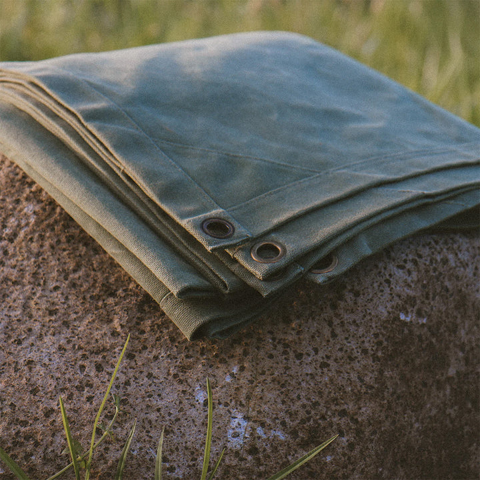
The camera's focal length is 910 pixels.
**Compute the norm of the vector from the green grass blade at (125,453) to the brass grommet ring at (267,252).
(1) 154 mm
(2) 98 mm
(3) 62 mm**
(1) 154 mm

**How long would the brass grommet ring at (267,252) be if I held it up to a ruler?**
23 mm

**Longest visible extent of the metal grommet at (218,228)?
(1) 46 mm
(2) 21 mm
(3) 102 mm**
(2) 21 mm

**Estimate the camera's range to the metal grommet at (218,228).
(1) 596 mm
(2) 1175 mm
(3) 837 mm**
(1) 596 mm

